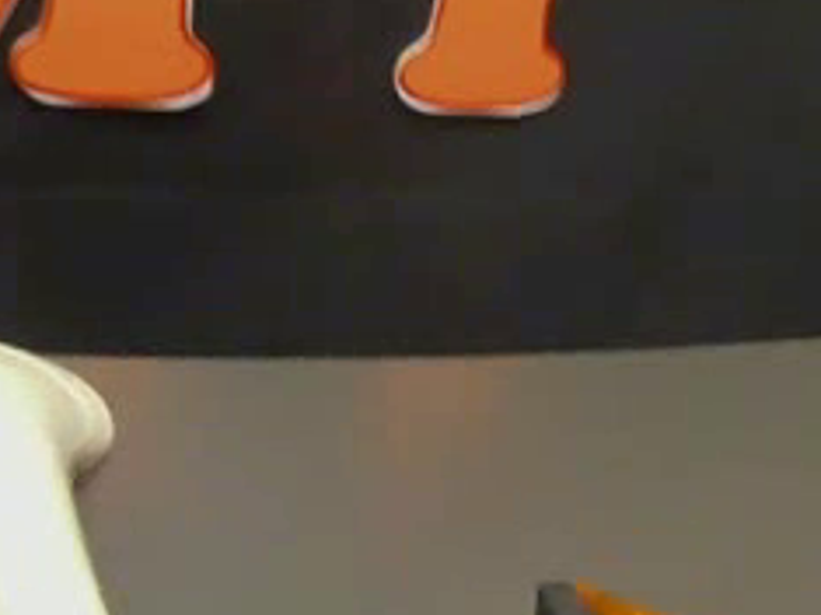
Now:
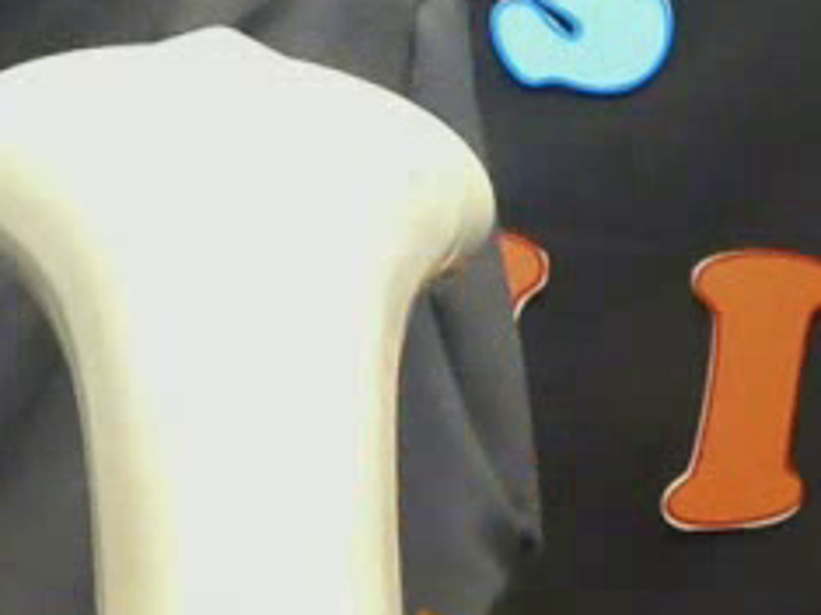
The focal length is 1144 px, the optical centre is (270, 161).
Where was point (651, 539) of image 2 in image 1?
[382, 119]
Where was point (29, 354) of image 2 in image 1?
out of view
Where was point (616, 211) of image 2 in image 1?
out of view
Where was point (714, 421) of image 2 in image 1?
out of view
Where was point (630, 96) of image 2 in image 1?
out of view
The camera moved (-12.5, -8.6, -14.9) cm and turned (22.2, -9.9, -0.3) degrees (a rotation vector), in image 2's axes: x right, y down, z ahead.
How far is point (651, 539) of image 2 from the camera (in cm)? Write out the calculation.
Match in image 1: (382, 119)
Lens distortion: too large to triangulate
Depth by eye ≈ 100.3 cm
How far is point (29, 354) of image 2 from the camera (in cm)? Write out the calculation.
Match in image 1: out of view, so can't triangulate
Depth by eye ≈ 32.4 cm
